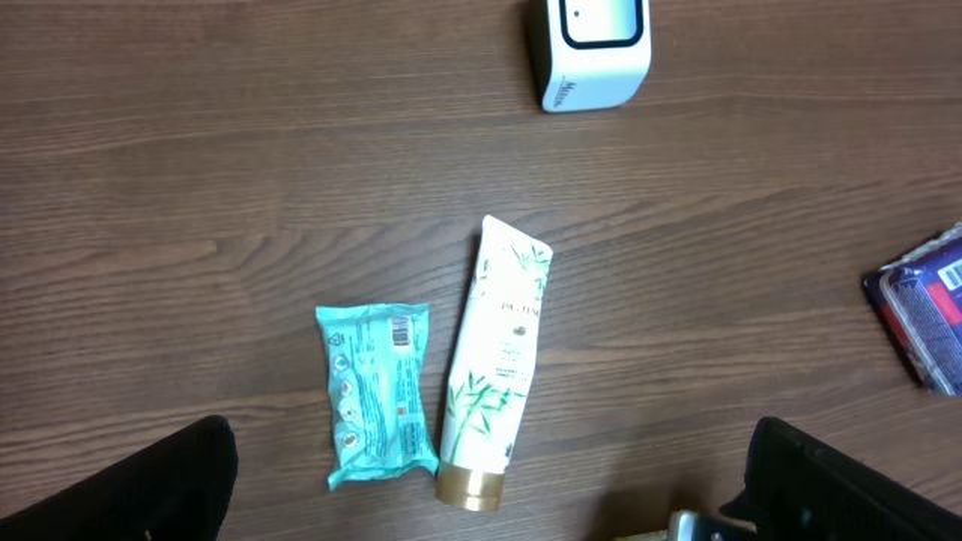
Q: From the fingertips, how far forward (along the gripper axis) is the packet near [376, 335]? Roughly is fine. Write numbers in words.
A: twenty-four centimetres
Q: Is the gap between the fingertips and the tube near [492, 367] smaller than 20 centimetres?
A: nope
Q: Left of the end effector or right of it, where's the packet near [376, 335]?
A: left
